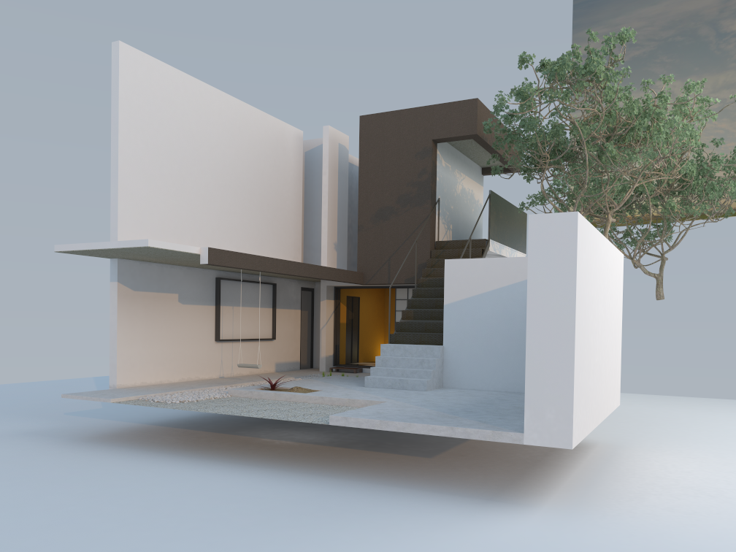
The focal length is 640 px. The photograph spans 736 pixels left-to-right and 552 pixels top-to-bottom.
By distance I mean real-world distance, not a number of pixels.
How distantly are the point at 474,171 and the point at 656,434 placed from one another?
7.97 metres

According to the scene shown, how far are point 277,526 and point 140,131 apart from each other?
8114mm

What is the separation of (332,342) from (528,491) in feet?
29.0

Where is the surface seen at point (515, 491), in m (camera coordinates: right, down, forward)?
(1.66, 2.41, 7.03)

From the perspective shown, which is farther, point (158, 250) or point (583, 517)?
point (158, 250)

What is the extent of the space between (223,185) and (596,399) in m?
8.70

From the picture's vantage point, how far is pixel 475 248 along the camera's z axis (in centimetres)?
1335

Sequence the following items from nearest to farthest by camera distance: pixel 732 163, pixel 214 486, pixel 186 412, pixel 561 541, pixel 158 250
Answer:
1. pixel 561 541
2. pixel 214 486
3. pixel 158 250
4. pixel 186 412
5. pixel 732 163

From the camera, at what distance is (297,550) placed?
5075 mm

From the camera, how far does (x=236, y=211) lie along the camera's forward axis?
1368 cm

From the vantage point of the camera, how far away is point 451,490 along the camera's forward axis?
7051 millimetres

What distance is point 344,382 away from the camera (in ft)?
38.5

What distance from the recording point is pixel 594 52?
10490 mm

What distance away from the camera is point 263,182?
14.6m

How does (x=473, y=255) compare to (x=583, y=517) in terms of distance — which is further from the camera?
(x=473, y=255)

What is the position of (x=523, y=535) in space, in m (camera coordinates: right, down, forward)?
(1.38, 2.30, 5.53)

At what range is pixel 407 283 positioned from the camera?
1405cm

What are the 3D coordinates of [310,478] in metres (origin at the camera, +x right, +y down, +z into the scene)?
(-0.68, 2.41, 7.49)

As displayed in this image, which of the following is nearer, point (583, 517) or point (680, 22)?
point (583, 517)

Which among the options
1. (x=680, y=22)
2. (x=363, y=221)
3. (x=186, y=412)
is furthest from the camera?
(x=680, y=22)

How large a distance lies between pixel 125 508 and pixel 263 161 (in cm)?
972

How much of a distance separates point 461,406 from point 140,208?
6.59 meters

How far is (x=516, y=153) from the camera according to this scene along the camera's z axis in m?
14.0
